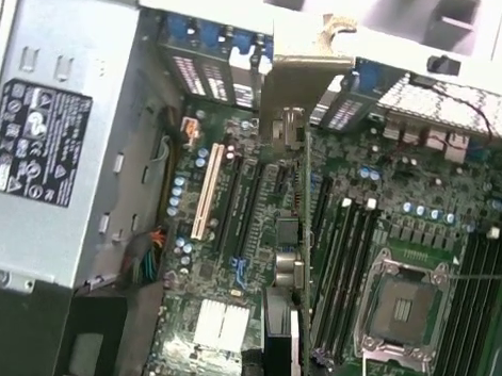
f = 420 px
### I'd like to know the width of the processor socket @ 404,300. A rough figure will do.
3 in, roughly.

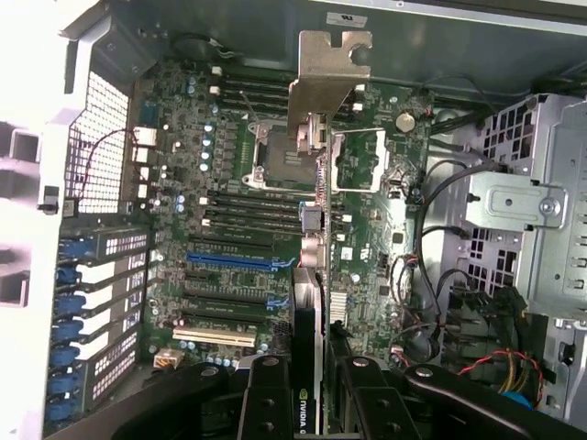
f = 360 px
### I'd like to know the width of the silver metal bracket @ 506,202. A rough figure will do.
2 in, roughly.

